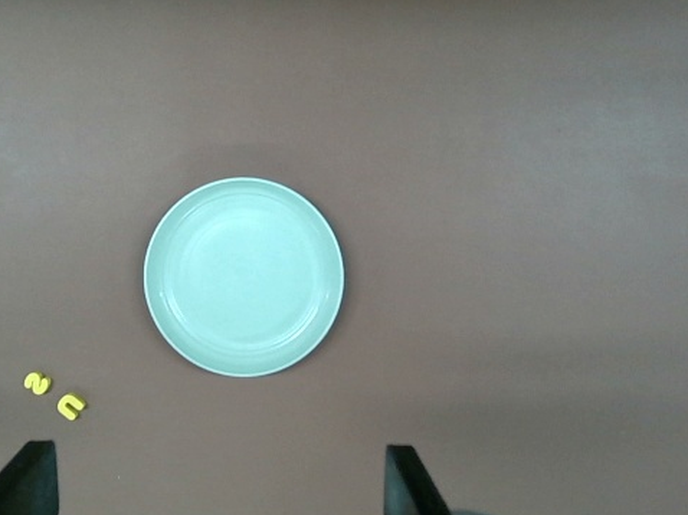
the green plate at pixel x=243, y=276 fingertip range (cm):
41.2
